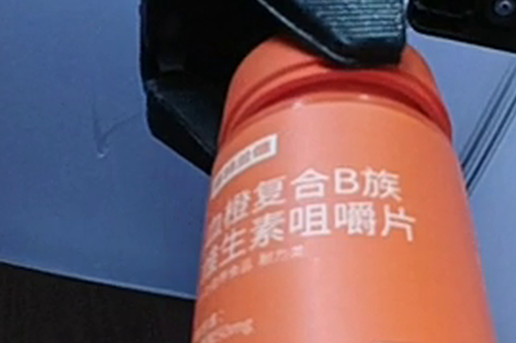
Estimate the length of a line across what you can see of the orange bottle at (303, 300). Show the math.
Physical size ≈ 4.5 cm
Edge pixels: (198, 300), (486, 300)
Size in pixels = 486 - 198 = 288 px
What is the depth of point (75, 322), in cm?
60.3
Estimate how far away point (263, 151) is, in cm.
11.0
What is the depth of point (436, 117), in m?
0.129
